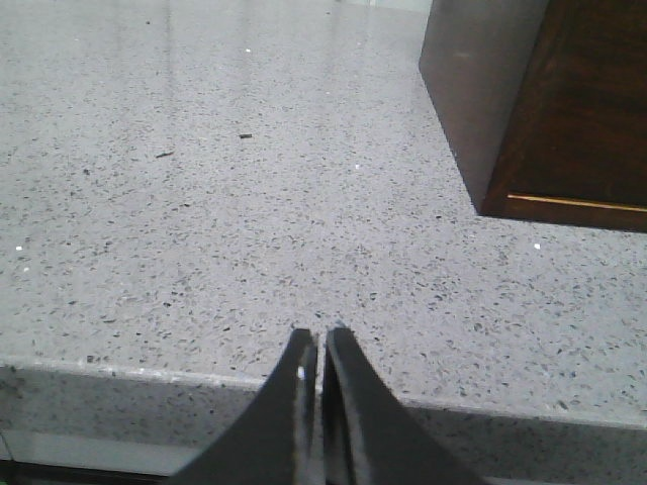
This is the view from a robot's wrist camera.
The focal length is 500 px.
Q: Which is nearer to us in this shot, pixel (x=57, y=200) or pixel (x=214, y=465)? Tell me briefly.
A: Going with pixel (x=214, y=465).
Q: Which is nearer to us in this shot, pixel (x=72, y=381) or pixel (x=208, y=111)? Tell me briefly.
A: Going with pixel (x=72, y=381).
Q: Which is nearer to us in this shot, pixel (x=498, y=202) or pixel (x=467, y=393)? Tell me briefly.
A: Going with pixel (x=467, y=393).
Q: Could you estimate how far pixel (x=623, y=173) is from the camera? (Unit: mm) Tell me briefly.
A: The camera is 244 mm from pixel (x=623, y=173).
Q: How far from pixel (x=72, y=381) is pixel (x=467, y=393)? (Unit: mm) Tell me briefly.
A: 134 mm
